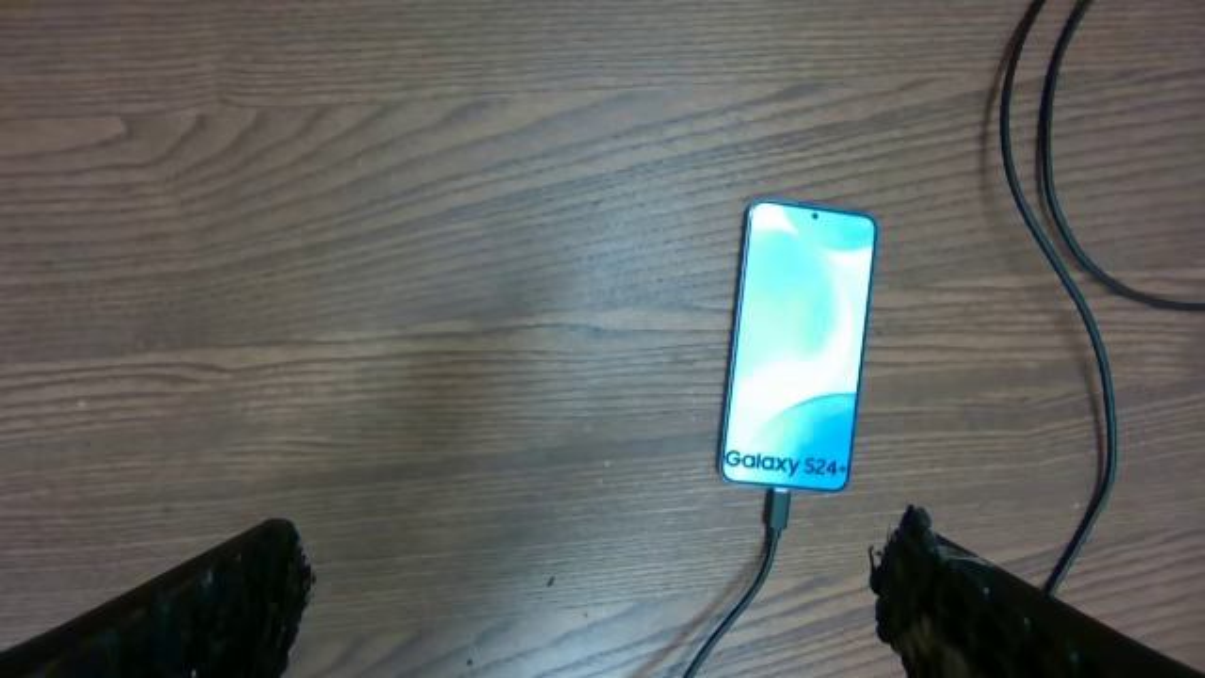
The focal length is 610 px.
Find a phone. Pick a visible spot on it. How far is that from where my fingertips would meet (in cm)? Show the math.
Where the fingertips would meet: at (598, 556), depth ≈ 9.5 cm
Phone: at (810, 243), depth ≈ 34.0 cm
Forward = object depth - fingertip depth = 34.0 - 9.5 = 24.5 cm
Right of the fingertips ≈ 11.5 cm
Down from the fingertips ≈ -8.7 cm
Total distance = √(forward² + right² + down²) = √(24.5² + 11.5² + (-8.7)²) = 28.4 cm
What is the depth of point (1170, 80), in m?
0.371
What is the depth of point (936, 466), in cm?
35.9
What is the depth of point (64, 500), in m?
0.312
